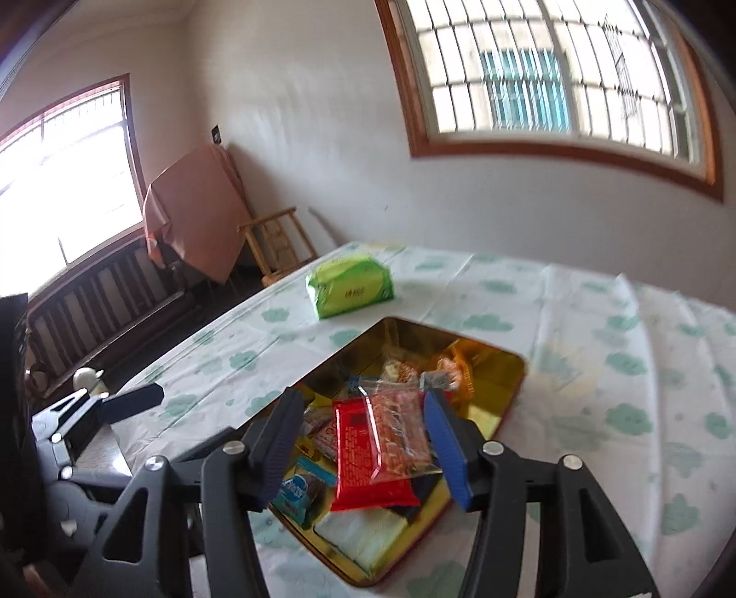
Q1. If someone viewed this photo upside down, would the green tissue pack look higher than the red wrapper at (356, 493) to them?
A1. No.

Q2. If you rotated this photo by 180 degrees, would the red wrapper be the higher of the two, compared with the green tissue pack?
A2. Yes.

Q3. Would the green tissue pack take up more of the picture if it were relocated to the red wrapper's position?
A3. Yes.

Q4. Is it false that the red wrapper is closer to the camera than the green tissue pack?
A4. No.

